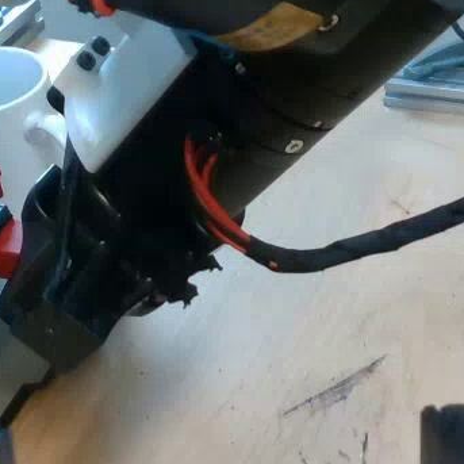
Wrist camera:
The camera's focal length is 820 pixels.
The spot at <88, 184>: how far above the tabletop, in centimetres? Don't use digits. Nineteen centimetres
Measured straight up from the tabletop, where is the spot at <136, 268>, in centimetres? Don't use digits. Fifteen centimetres
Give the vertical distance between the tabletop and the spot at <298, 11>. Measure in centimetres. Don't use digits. Twenty-six centimetres
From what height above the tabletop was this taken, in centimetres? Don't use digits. Thirty-four centimetres
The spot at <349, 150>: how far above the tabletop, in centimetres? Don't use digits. Zero centimetres
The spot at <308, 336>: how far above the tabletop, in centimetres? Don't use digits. Zero centimetres
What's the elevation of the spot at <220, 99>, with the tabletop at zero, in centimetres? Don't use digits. Twenty-two centimetres
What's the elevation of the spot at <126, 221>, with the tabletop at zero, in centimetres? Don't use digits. Seventeen centimetres
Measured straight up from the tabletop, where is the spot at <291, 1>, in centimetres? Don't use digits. Twenty-six centimetres
